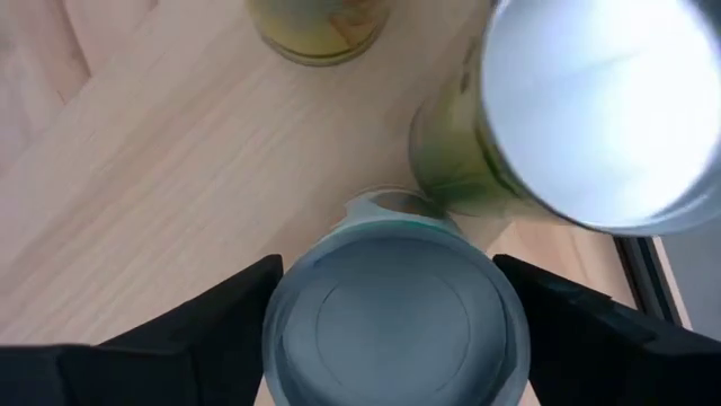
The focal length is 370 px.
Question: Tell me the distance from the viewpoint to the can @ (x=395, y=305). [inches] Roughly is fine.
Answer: 4

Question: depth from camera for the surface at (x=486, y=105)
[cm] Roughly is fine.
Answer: 8

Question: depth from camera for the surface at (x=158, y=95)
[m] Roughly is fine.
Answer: 0.18

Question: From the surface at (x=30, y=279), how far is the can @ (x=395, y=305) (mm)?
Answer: 186

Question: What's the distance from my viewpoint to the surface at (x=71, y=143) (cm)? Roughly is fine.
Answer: 17

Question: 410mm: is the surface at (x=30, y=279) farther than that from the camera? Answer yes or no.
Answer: No

